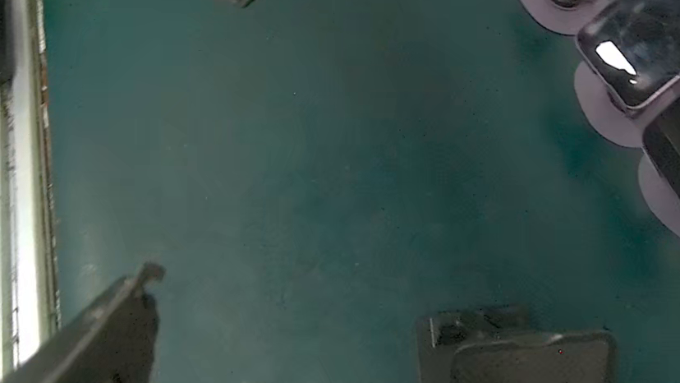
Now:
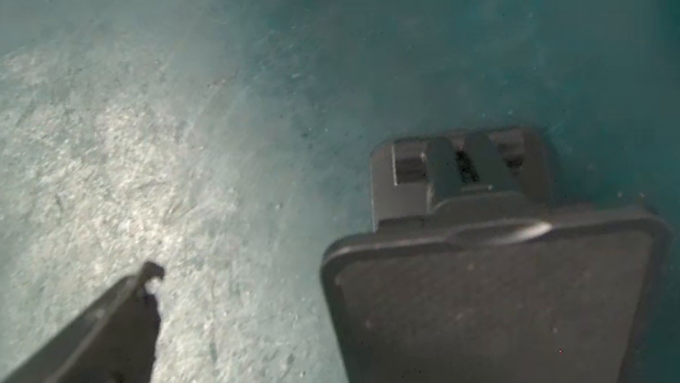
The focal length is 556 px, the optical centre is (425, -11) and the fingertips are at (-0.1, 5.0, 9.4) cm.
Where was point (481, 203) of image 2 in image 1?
[520, 335]
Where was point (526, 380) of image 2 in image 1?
out of view
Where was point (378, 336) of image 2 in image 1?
out of view
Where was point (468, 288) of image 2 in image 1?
[519, 374]
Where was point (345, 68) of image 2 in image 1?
[391, 260]
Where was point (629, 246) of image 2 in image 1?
[599, 350]
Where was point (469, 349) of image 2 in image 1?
out of view
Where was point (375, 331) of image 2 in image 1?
out of view
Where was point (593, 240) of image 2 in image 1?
[582, 345]
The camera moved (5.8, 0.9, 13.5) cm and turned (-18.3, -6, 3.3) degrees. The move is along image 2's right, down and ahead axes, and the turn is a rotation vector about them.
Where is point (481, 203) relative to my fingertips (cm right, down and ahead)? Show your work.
Match in image 1: (520, 335)
Lens distortion: small
Corrected for the turn = (520, 335) rotated by (18.3, 6, -3.3) degrees = (579, 122)
Shift in x = 579 - 481 = 98 px
Pixels from centre = 579 - 425 = 154 px
Depth = (focal length * move right - pixels from centre * move ahead) / shift = (556 * 5.8 - 154 * 13.5) / 98 = (3224.8 - 2079) / 98 = 1145.8 / 98 = 11.7 cm
Right of the camera ~ 1.2 cm
Down from the camera ~ 4.2 cm
Offset = (right, down, depth) - fingertips = (1.2, 4.2, 11.7) - (-0.1, 5.0, 9.4) = (1.3, -0.8, 2.3) cm
Is that point where the fingertips would close? no
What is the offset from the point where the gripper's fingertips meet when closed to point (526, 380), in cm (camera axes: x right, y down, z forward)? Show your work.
Match in image 1: out of view, so can't triangulate
Depth by eye ~ 13.2 cm
Right of the camera ~ 2.4 cm
Down from the camera ~ 8.7 cm
Offset = (right, down, depth) - fingertips = (2.4, 8.7, 13.2) - (-0.1, 5.0, 9.4) = (2.5, 3.7, 3.8) cm
Is that point where the fingertips would close? no
